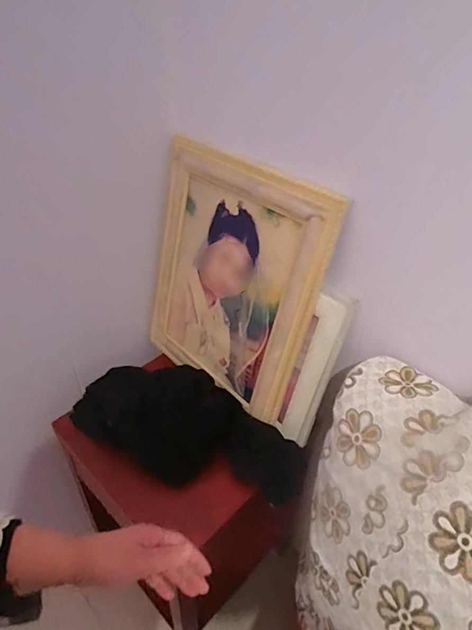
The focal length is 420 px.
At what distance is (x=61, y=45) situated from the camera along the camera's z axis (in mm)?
340

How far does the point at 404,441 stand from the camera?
0.649 metres

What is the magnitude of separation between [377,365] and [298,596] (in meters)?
0.572

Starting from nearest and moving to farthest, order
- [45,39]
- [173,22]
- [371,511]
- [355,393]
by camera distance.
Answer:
[45,39]
[173,22]
[371,511]
[355,393]

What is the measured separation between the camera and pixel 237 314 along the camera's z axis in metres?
0.938

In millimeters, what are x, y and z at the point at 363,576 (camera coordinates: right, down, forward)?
(194, 399, 646)

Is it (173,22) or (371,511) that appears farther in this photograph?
(371,511)

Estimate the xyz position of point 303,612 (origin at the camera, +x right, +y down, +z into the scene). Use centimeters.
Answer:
(14.4, 63.5, 90.3)

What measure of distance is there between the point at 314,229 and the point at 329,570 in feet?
1.942

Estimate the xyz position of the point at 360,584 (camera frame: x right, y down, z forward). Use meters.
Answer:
(0.191, 0.414, 0.650)

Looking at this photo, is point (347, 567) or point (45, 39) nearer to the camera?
point (45, 39)

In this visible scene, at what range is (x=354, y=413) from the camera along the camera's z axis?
710mm

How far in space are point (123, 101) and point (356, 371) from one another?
55.7 cm

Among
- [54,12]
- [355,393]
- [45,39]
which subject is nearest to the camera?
[54,12]

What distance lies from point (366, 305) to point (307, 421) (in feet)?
0.923

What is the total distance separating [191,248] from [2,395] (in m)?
0.661

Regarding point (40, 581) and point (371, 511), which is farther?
point (371, 511)

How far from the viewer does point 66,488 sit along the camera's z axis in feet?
4.071

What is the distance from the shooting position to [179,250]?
3.441ft

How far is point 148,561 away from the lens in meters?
0.437

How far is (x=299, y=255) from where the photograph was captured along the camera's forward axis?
767mm

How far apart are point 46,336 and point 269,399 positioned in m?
0.628

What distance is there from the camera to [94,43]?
374 mm
